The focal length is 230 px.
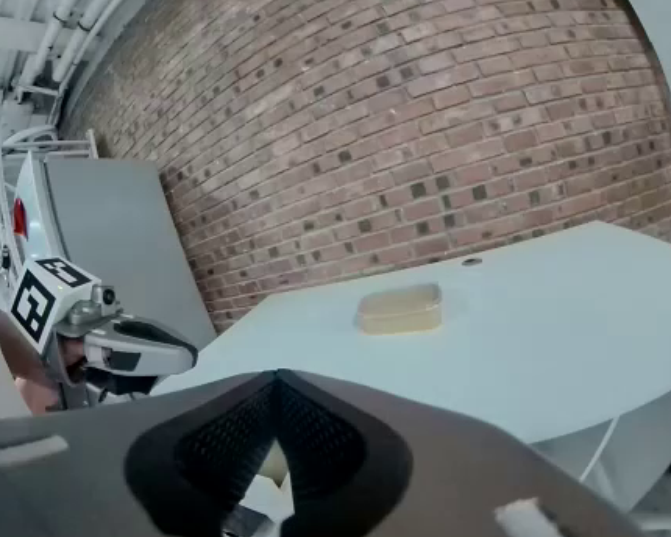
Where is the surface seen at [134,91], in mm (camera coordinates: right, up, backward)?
(-1010, 954, -760)

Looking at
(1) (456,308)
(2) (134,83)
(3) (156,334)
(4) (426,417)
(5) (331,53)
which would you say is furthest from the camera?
(2) (134,83)

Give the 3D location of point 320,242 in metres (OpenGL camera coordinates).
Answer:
(-0.051, 0.091, -0.831)

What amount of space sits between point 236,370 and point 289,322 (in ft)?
0.704

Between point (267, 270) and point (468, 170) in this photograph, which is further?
point (267, 270)

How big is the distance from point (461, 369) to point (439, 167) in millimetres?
578

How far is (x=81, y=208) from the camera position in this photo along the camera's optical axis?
485 millimetres

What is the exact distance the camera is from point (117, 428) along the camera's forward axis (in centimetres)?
4.1

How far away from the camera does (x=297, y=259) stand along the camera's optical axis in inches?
34.39

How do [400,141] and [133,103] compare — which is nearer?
[400,141]

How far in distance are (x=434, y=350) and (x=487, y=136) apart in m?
0.633

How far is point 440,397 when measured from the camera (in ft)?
0.932

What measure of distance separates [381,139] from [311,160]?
236mm

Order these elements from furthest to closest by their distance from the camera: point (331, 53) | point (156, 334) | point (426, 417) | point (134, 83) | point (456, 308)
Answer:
1. point (134, 83)
2. point (331, 53)
3. point (456, 308)
4. point (156, 334)
5. point (426, 417)

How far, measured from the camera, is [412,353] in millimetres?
387

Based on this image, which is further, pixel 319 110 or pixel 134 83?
pixel 134 83

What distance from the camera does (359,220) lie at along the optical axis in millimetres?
777

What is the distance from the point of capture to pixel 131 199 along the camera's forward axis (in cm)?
68.3

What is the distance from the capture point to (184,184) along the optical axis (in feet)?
2.882

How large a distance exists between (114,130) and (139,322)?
152.3cm

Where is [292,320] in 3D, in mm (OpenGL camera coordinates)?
(-118, -149, -651)

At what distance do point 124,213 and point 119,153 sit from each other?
0.687 metres

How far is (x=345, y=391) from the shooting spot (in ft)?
0.297
